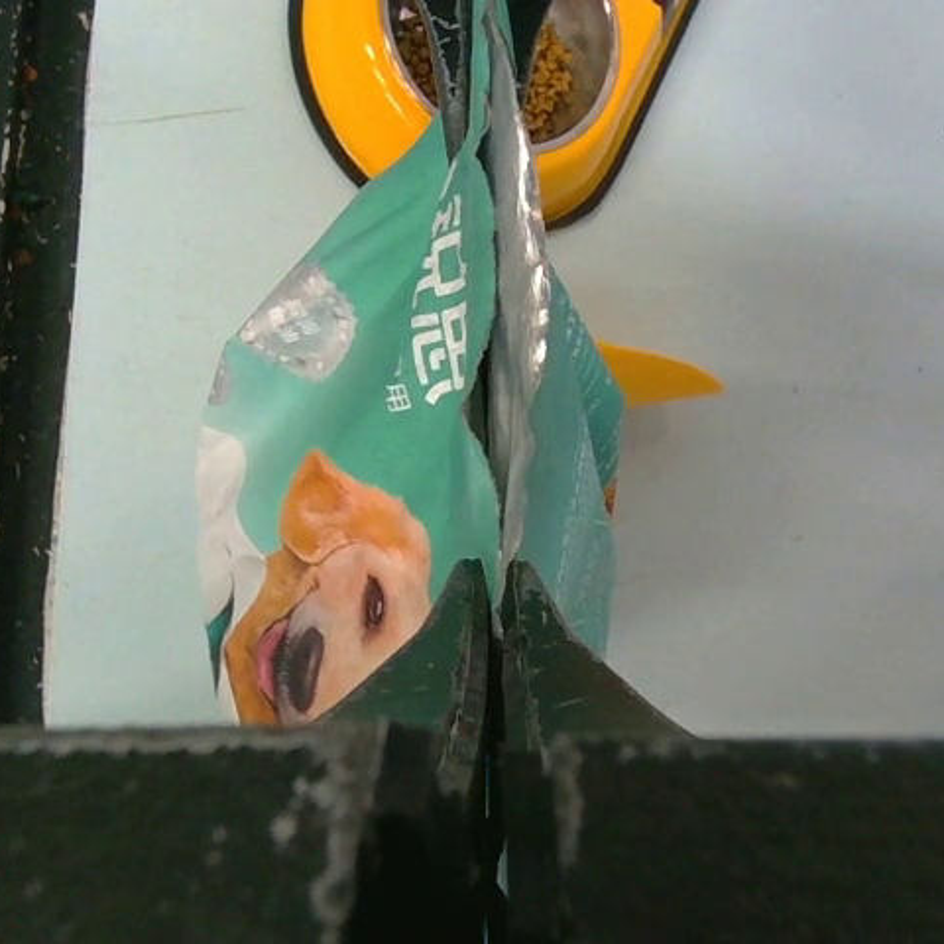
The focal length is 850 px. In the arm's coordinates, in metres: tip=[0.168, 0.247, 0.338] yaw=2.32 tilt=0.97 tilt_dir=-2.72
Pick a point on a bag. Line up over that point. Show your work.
Bag: at (368, 451)
Where the gripper would land: (411, 552)
Error right in the image ~ -0.006 m
Error up in the image ~ 0.023 m
Image right, in the arm's axes = (cos(yaw), sin(yaw)) = (cos(2.32), sin(2.32)) = (-0.681, 0.732)
Image up, in the arm's axes = (-sin(yaw), cos(yaw)) = (-0.732, -0.681)
Move = error right * image right + error up * image up = -0.006 * (-0.681, 0.732) + 0.023 * (-0.732, -0.681) = (-0.013, -0.020) m
New position = tip + move = (0.168, 0.247) + (-0.013, -0.020) = (0.155, 0.227) m
Length of the move = sqrt((-0.013)**2 + (-0.020)**2) = 0.024 m
Lined up already (within 0.02 m)? 0.024 >= 0.02, so no
